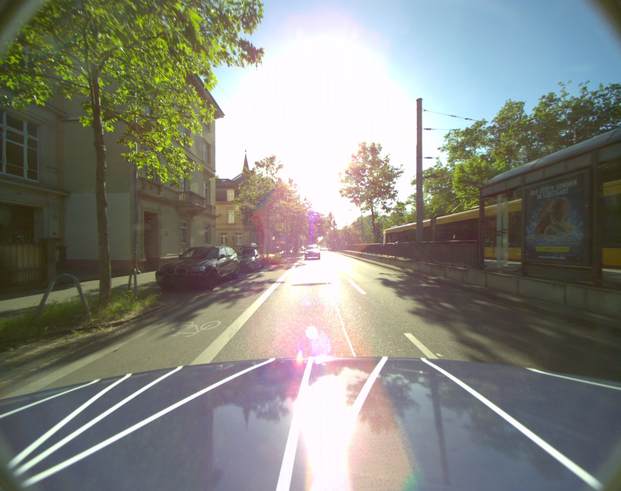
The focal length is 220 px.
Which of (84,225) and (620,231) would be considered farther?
(84,225)

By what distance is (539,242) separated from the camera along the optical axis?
4982 millimetres

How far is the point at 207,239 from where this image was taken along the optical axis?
67.2 feet

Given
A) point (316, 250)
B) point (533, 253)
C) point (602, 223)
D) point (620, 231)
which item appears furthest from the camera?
point (316, 250)

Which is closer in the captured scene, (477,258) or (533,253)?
(533,253)

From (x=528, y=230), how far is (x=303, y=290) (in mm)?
6522

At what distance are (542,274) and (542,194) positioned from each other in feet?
5.97

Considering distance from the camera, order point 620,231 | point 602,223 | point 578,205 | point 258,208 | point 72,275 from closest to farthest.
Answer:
point 602,223 < point 578,205 < point 620,231 < point 72,275 < point 258,208

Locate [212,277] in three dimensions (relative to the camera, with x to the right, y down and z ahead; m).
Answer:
(-3.68, 1.10, 8.11)

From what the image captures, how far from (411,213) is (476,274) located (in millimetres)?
55642

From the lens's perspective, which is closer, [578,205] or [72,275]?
[578,205]

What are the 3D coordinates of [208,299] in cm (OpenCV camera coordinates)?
(-346, 171, 727)

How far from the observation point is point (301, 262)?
71.7 feet

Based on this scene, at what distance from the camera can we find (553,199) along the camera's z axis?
4687 millimetres

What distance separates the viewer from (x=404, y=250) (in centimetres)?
1245

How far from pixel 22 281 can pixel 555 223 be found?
15494 mm

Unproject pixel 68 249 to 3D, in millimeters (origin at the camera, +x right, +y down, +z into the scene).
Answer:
(-13004, 87, 11654)

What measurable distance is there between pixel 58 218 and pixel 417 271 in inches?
722

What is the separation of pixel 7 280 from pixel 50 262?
1.08 meters

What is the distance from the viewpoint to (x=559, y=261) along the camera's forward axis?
4.59m

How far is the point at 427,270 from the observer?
31.7 feet

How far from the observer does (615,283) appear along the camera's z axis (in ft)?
14.4

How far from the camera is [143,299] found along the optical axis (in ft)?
19.8
